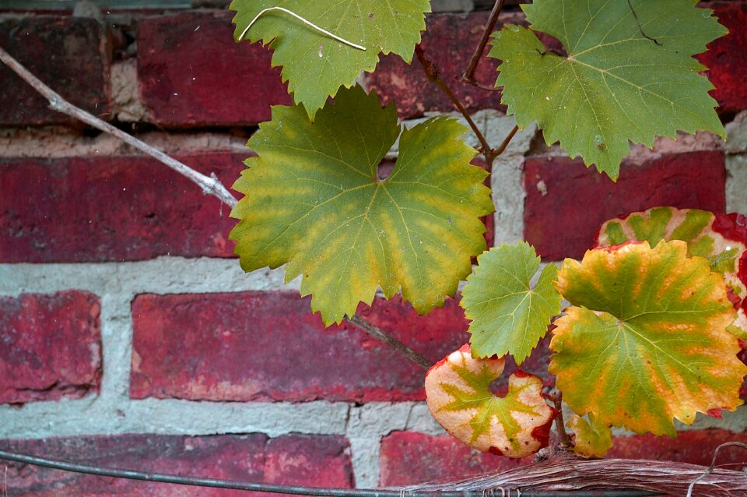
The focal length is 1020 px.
Input: What's the as-the-crow-flies distance from the bare branch at <390, 341> to the red brick at <279, 350>?
1: 0.02 m
2: 0.09 m
3: 0.05 m
4: 0.01 m
Output: 2
Input: Can you tell how far the green grape leaf at <361, 208> is from the camera?
1: 0.27 m
2: 0.56 m
Output: 2
Input: Is the green grape leaf at <361, 208>'s width bigger than 0.09 m?
1: No
2: Yes
Output: 2
Input: Can you tell how far the bare branch at <390, 341> is from the camera?
1: 0.59 m
2: 1.25 m
Output: 1
